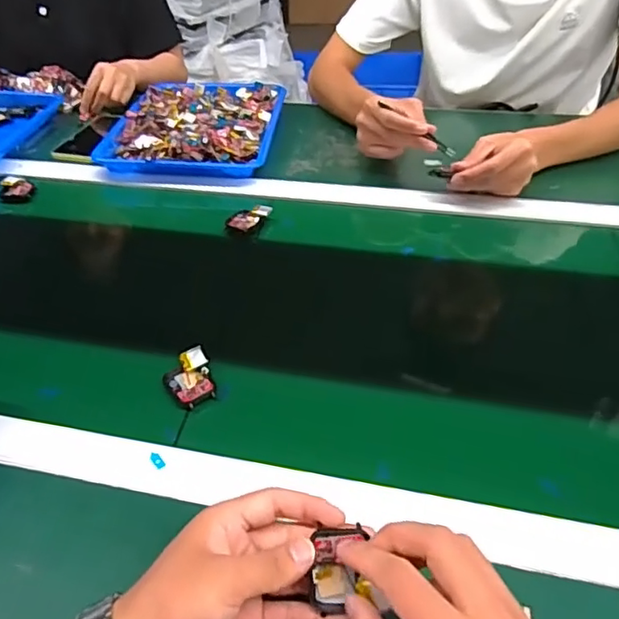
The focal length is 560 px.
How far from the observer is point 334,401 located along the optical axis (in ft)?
2.063

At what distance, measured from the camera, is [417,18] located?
3.000 ft

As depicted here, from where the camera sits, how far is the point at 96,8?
3.310ft

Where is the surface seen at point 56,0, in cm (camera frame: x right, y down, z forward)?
(-47.0, -57.6, 99.0)

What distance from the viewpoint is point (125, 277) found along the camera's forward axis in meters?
1.297

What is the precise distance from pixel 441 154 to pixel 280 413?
381 mm

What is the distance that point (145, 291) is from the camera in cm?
131.3

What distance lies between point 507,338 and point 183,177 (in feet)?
2.290

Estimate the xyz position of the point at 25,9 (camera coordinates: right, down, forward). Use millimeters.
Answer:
(-525, -556, 979)

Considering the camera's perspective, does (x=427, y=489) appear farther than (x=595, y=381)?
No

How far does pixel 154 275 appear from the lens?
130.4 centimetres

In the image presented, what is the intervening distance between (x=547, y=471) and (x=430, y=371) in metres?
0.635

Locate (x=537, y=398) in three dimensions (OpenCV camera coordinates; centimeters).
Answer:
(41.4, 16.3, 109.0)

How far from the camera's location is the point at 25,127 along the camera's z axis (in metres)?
0.827

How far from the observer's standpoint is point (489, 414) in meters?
0.600

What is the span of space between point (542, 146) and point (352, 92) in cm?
30.2

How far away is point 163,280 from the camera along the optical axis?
131.7 cm

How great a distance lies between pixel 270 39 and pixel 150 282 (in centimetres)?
73.1

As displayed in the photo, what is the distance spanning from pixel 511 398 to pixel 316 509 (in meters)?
0.875

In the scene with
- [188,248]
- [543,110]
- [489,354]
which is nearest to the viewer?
[543,110]

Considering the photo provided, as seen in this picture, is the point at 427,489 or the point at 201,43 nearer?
the point at 427,489

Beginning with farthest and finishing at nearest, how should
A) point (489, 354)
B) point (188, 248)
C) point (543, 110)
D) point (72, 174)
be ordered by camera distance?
1. point (188, 248)
2. point (489, 354)
3. point (543, 110)
4. point (72, 174)

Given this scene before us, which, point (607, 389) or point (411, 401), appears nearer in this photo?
point (411, 401)
